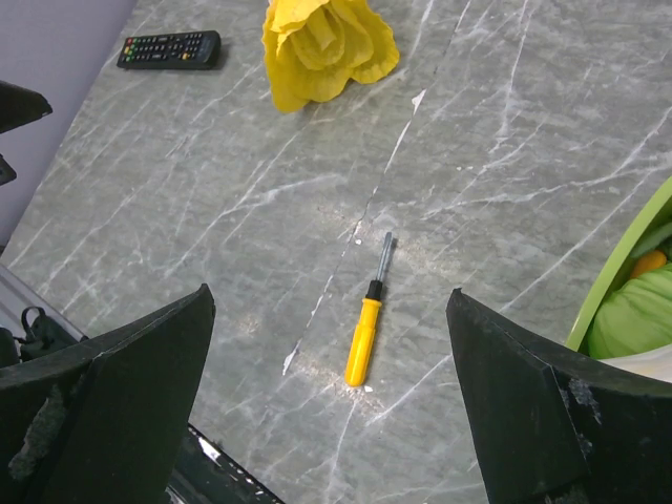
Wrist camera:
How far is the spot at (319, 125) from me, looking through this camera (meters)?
0.469 meters
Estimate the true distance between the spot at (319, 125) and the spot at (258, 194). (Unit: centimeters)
10.5 centimeters
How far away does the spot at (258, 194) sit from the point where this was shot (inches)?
18.8 inches
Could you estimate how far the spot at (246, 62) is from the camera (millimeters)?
529 millimeters
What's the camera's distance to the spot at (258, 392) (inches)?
16.7 inches
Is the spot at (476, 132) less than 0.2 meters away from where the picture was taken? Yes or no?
no
